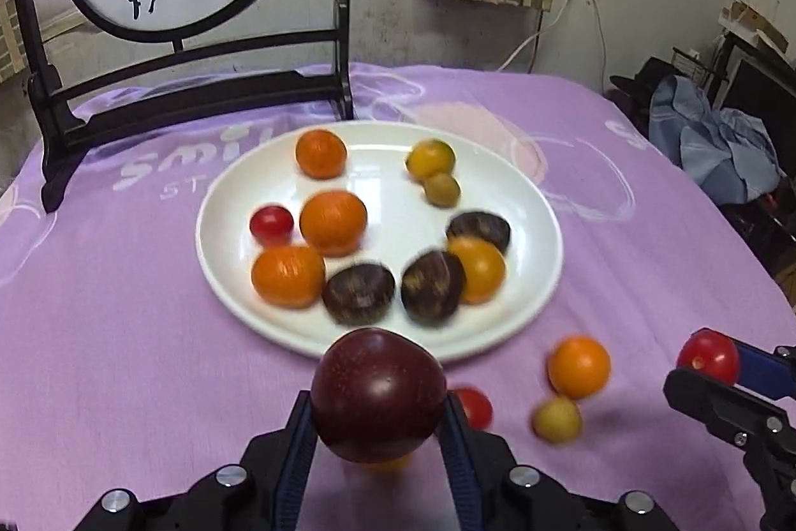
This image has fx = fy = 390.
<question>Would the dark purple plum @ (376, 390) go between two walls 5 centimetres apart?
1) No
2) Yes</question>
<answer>2</answer>
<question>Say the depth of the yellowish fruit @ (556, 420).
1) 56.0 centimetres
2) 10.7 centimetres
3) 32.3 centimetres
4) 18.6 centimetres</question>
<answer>4</answer>
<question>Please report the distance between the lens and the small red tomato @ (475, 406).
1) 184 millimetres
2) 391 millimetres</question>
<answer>1</answer>
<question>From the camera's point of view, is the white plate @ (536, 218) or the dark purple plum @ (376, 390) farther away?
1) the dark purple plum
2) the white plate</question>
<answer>2</answer>
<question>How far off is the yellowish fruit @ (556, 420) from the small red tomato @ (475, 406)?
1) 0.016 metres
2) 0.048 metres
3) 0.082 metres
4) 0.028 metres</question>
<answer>2</answer>
